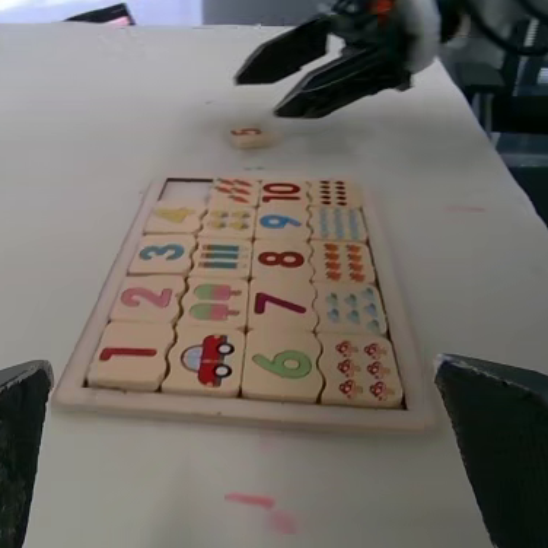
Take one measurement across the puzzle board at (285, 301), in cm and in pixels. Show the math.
Physical span ≈ 13.2 cm
Endpoints: (103, 287), (404, 311)
Apparent span = sqrt((404 - 103)^2 + (311 - 287)^2) = 302 px
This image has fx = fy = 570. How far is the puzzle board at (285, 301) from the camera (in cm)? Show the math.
Depth = focal length * physical span / apparent span = 570 * 13.2 / 302 = 24.9 cm
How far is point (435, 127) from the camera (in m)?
0.418
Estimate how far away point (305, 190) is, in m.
0.333
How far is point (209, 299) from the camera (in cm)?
24.7
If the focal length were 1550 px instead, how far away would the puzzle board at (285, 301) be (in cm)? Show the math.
Depth = focal length * physical span / apparent span = 1550 * 13.2 / 302 = 67.7 cm
